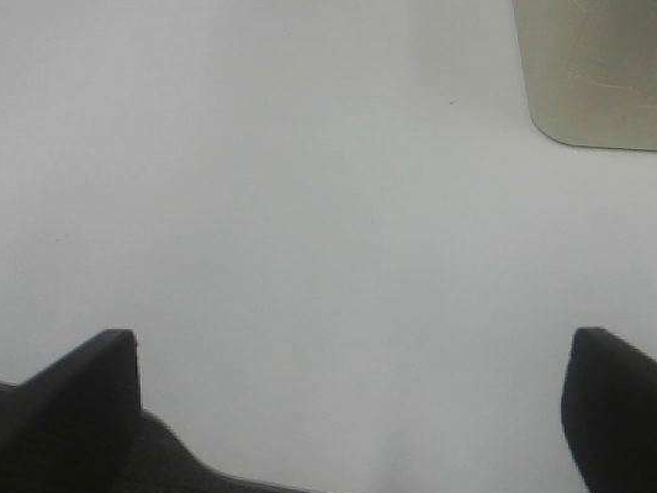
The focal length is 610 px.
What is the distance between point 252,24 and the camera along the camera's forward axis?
49.5 centimetres

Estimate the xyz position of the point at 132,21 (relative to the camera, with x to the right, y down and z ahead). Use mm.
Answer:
(-158, -182, 498)

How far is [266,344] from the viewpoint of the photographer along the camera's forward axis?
359mm

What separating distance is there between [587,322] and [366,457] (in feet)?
0.50

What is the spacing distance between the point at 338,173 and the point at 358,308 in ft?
0.33

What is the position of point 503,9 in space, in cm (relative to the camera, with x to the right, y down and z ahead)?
(14.6, -19.8, 50.2)

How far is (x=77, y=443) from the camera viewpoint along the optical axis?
98mm

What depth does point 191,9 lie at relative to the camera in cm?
50.5

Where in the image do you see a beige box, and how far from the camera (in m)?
[636,37], 0.329 m

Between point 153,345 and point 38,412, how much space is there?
0.28m

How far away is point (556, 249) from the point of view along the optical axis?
38.7cm

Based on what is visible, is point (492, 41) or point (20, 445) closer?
point (20, 445)

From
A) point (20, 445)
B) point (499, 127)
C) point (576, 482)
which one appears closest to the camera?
point (20, 445)

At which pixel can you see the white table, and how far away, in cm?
[266,185], 41.4 cm

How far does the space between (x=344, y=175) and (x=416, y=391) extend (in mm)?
152

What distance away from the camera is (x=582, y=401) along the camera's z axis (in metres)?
0.11

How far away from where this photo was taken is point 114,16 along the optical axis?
19.72 inches

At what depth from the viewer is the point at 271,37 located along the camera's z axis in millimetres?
486

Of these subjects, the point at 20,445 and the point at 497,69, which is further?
the point at 497,69
